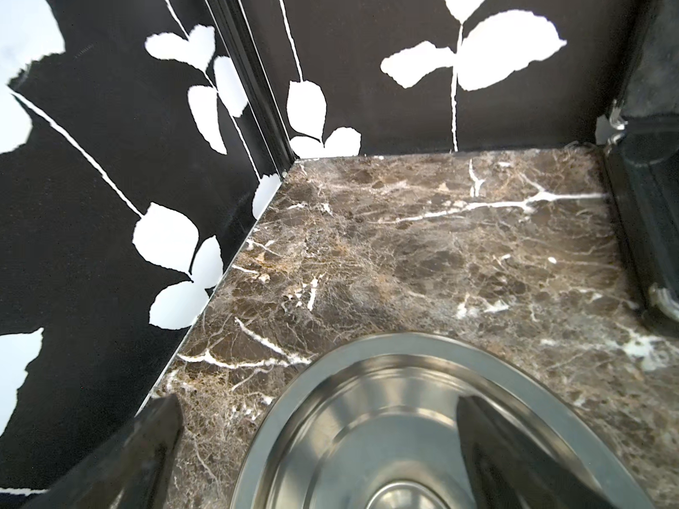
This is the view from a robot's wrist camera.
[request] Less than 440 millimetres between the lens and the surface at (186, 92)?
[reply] Yes.
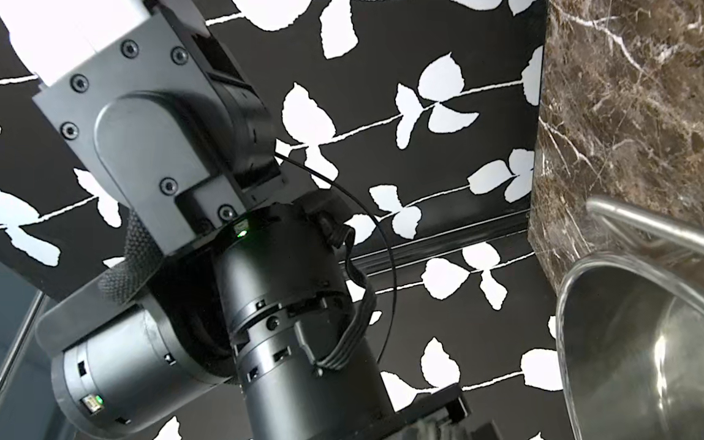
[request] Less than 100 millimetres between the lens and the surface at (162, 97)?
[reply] No.
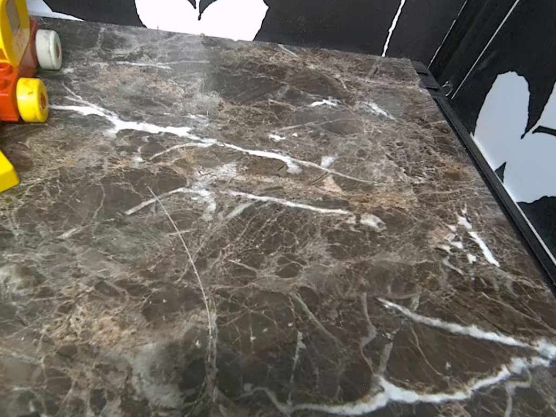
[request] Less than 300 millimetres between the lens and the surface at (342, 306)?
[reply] Yes.
